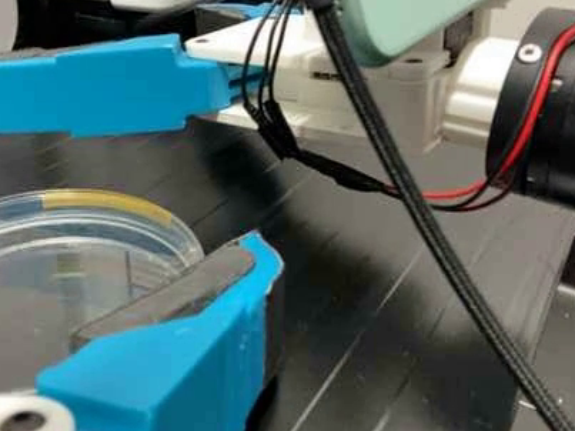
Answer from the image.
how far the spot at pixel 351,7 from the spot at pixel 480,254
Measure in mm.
About 152 mm
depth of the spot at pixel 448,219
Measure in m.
About 0.283 m
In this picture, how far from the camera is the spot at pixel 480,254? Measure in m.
About 0.261 m
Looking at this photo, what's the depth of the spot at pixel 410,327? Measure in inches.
About 8.7 in
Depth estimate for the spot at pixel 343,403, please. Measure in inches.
About 7.5 in
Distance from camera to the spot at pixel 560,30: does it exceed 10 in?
No
